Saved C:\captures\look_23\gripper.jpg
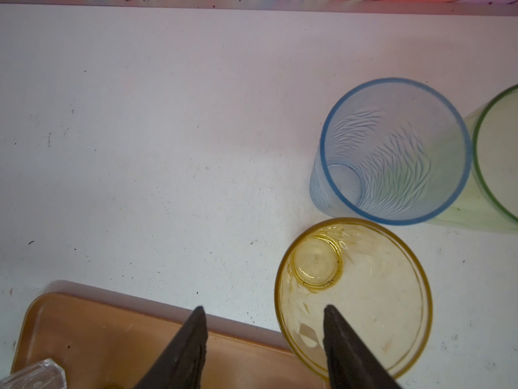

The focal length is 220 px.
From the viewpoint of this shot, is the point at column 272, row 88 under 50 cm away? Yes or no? yes
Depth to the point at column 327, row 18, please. around 29 cm
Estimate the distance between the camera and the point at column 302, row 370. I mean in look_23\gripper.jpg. around 24 cm
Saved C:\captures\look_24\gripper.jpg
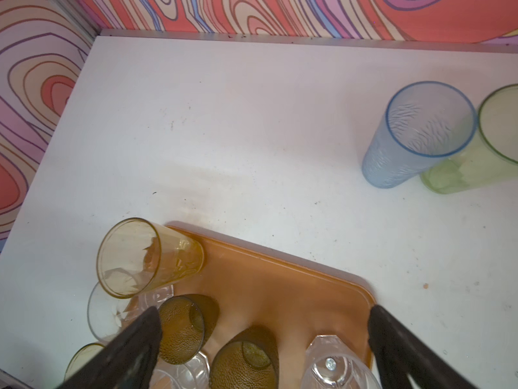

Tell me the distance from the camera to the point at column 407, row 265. around 32 cm
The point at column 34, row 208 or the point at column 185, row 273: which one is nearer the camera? the point at column 185, row 273
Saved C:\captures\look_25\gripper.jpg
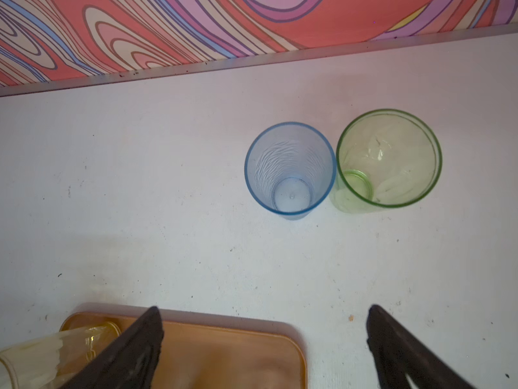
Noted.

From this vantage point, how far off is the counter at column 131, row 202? around 38 cm
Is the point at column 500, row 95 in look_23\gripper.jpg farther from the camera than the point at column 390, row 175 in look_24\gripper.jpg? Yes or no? no
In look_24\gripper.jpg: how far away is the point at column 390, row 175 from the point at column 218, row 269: around 29 cm
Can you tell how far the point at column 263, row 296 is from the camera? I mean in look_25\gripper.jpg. around 31 cm
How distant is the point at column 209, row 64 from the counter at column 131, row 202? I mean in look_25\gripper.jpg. around 28 cm
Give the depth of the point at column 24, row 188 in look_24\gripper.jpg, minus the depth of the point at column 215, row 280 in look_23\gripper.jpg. 27 cm
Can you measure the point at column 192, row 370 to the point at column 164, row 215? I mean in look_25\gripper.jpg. around 22 cm
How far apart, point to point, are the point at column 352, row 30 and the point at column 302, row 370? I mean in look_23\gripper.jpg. around 39 cm
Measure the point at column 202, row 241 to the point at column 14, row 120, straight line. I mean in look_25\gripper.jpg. around 50 cm
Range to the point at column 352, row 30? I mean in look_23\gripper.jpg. around 29 cm
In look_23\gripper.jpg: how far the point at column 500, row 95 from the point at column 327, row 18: around 24 cm
